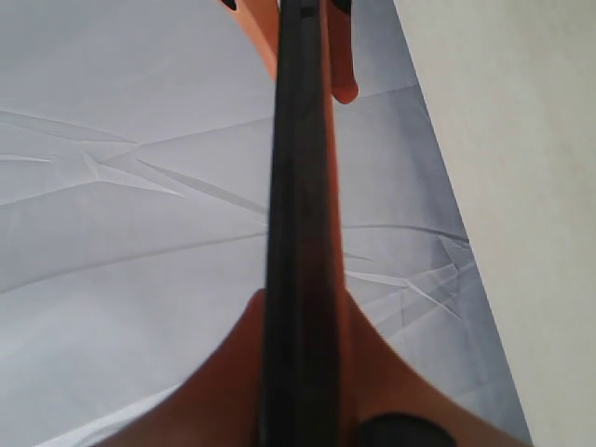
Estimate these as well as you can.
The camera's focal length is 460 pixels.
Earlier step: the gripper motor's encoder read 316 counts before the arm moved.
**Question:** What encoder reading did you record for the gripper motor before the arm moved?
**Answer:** 316 counts

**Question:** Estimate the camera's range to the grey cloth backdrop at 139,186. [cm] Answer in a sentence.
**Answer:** Relative to the camera, the grey cloth backdrop at 139,186 sits at a depth of 54.0 centimeters.

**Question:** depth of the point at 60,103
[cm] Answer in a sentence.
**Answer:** The distance between the lens and the point at 60,103 is 53.6 centimeters.

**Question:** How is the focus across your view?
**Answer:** The creased sheet is fairly sharp, while the parts closest to the camera at the bottom are blurry.

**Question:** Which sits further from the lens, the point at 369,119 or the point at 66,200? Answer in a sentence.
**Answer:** Of the point at 66,200 and the point at 369,119, the more remote from the camera is the point at 369,119.

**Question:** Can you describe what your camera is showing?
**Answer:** A long dark bar with orange parts beside and behind it runs down the view, in front of a creased grey sheet and a plain pale surface.

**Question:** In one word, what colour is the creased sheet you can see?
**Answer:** Grey

